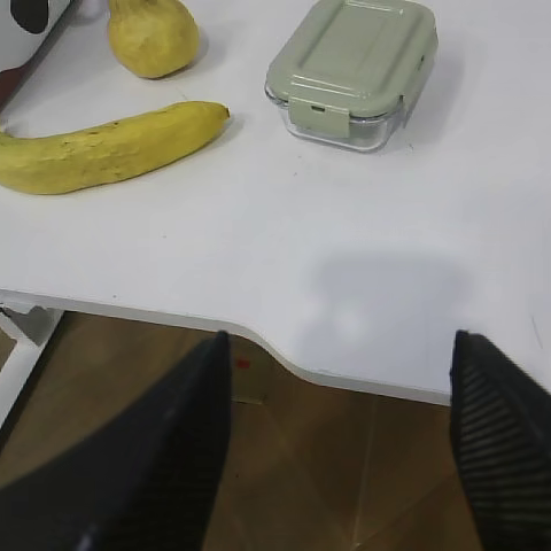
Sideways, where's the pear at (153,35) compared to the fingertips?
It comes to 143 millimetres to the left.
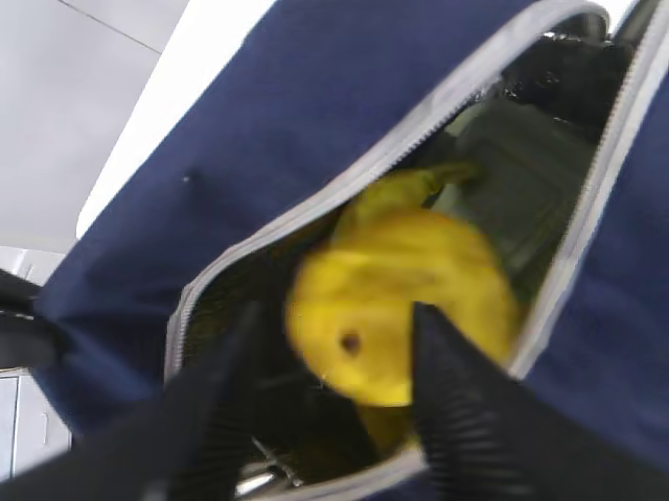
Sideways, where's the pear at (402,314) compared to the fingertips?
It comes to 26 millimetres to the right.
